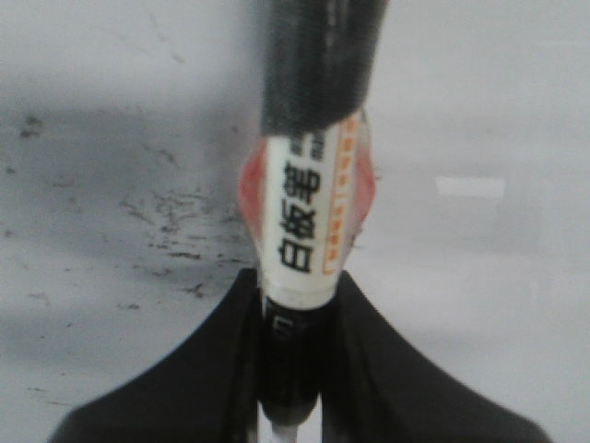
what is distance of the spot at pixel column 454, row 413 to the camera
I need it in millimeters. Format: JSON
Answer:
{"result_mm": 63}
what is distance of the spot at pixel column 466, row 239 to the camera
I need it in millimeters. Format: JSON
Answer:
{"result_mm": 121}
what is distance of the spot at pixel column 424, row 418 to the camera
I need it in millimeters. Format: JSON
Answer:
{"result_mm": 61}
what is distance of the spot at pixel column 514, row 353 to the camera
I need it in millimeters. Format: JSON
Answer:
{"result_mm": 157}
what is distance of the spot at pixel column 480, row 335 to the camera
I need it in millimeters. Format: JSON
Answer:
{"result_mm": 151}
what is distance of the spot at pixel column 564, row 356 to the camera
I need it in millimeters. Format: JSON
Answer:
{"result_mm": 157}
